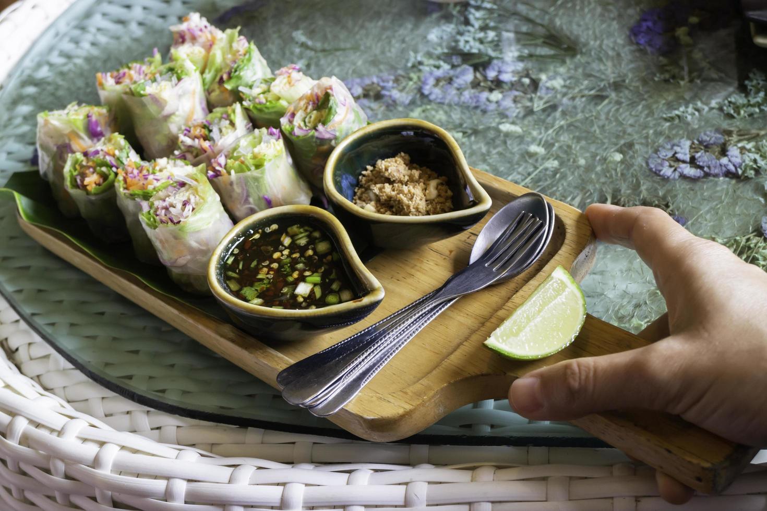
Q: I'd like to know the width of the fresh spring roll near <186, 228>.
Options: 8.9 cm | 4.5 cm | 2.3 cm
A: 4.5 cm
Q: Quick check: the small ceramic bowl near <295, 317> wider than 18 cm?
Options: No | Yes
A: No
